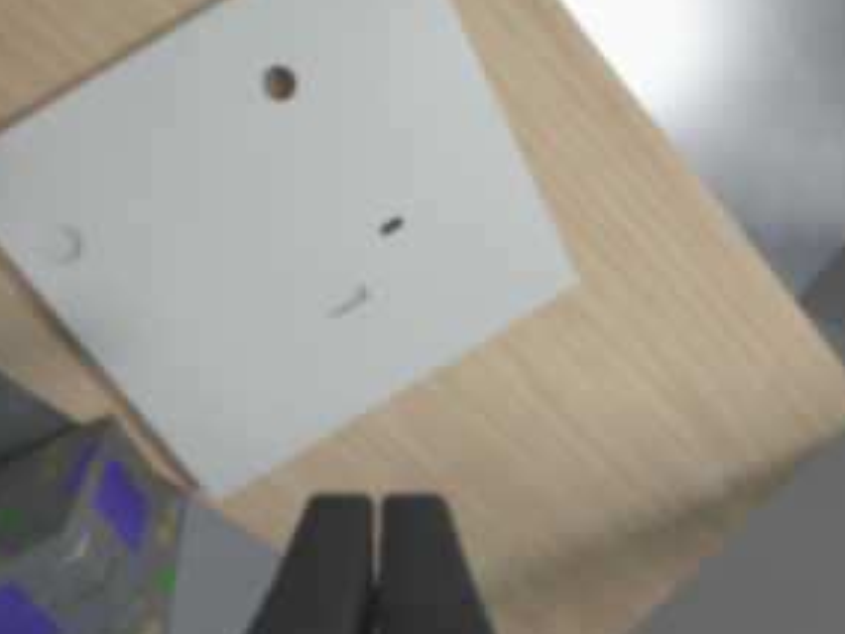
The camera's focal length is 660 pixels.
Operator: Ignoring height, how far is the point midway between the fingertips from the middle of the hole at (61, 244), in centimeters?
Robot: about 7.9 cm
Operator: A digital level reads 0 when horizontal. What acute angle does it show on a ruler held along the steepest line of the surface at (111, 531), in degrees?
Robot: about 90 degrees
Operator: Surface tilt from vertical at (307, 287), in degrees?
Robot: about 90 degrees
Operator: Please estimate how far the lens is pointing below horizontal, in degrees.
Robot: about 65 degrees
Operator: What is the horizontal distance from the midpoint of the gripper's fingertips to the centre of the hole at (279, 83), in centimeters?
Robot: about 6.1 cm
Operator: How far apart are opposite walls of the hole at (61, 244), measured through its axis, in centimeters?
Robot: about 1.3 cm
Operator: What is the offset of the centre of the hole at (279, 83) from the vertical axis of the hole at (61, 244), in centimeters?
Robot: about 9.2 cm
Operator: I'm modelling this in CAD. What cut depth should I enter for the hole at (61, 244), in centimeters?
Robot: about 0.5 cm
